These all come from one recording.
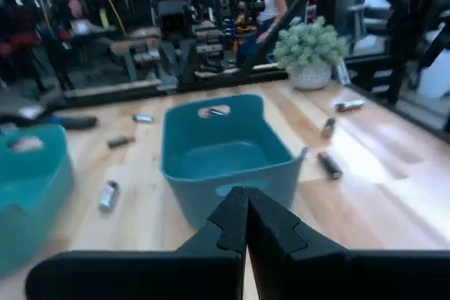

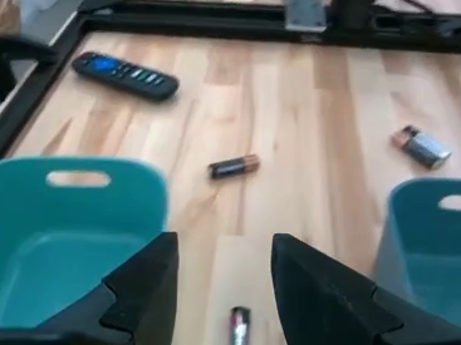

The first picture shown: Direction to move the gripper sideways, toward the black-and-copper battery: right.
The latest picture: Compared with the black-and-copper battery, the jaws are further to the left in the image.
